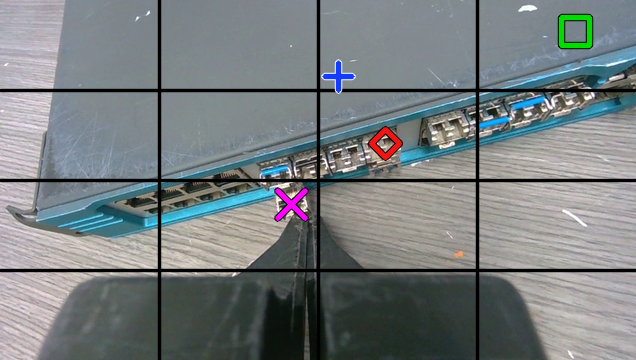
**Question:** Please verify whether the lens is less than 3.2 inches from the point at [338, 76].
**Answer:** No.

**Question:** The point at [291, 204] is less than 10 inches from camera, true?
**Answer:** Yes.

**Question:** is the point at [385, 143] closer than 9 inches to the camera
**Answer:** Yes.

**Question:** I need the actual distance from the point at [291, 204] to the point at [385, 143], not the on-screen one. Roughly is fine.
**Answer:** 2 inches.

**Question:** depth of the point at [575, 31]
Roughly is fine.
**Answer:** 4 inches.

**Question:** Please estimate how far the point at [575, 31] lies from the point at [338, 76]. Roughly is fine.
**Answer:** 3 inches.

